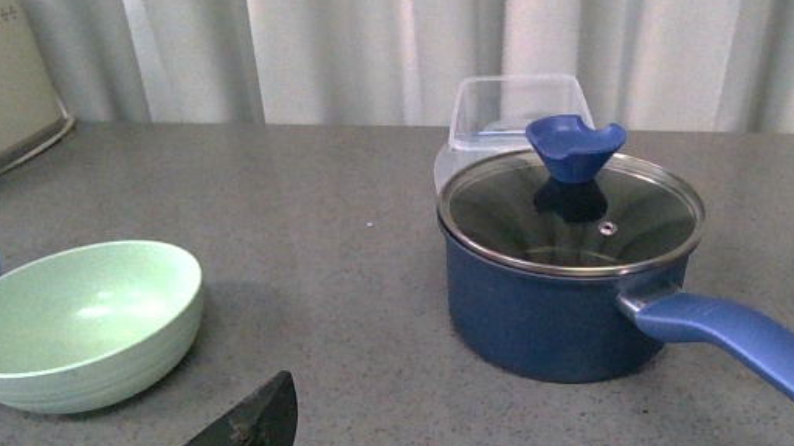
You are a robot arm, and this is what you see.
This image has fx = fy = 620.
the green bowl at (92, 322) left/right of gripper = Left.
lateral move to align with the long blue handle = Right 0.111 m.
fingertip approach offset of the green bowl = 0.251 m.
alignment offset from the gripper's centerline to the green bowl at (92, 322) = Left 0.272 m; down 0.175 m.
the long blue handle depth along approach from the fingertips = 0.110 m.
